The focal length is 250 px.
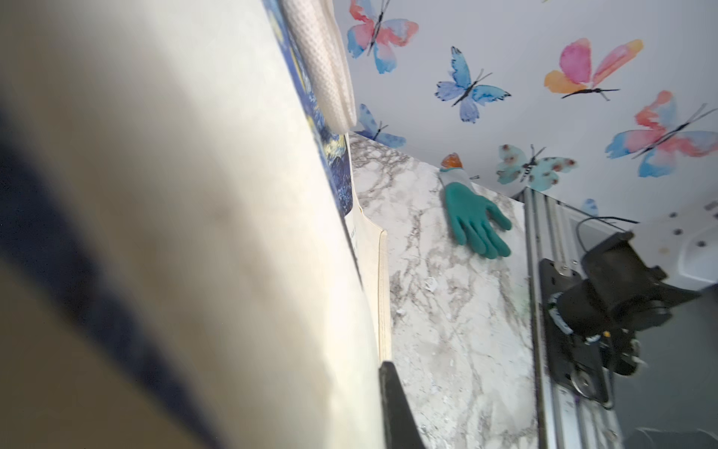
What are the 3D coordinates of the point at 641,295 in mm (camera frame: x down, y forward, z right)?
(65, 262, 292)

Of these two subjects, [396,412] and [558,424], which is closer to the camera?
[396,412]

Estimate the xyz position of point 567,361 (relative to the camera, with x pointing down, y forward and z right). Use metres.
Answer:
(0.169, 0.342, 0.278)

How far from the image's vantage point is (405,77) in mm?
539

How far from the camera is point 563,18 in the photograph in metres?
0.398

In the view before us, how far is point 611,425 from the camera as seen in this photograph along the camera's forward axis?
1.018 ft

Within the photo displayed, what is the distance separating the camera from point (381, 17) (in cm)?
48.4

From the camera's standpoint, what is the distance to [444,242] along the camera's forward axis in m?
0.445

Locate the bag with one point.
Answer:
(195, 233)

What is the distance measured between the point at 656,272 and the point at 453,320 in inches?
8.44

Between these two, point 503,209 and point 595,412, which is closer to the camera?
point 595,412

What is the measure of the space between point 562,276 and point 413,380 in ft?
1.081

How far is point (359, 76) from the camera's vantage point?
22.51 inches

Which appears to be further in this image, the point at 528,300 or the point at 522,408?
the point at 528,300

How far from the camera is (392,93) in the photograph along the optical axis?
1.868ft

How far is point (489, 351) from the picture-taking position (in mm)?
341

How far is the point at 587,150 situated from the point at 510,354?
1.427 feet

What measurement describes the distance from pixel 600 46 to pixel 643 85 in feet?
0.335
